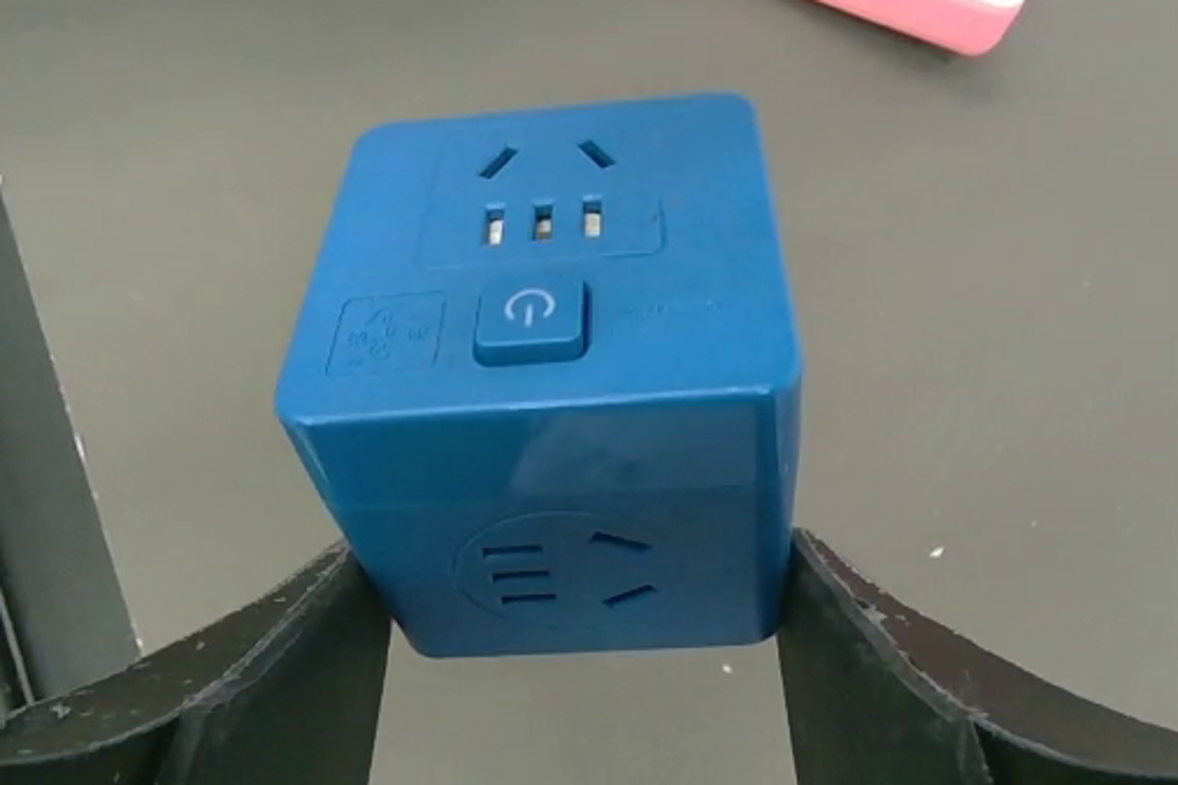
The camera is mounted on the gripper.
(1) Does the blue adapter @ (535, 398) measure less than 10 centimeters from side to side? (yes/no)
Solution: Yes.
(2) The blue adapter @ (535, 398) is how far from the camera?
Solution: About 9.7 centimeters from the camera.
